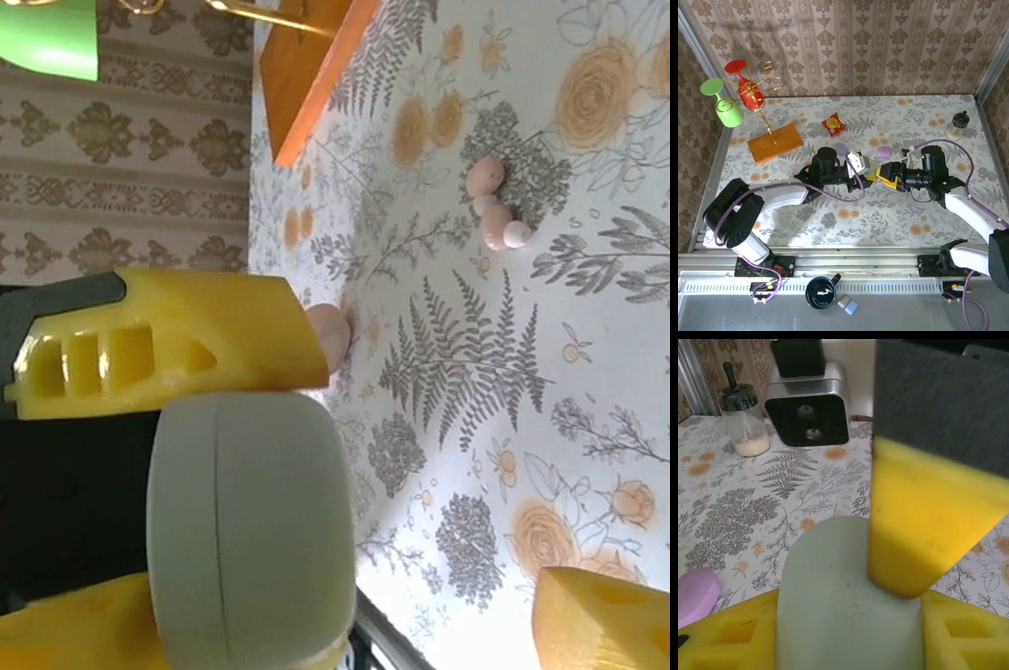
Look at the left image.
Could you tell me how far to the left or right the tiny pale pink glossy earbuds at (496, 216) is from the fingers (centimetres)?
7.1 right
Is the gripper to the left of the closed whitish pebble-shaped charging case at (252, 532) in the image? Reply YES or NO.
NO
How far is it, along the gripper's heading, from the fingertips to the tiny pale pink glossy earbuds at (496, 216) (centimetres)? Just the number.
21.6
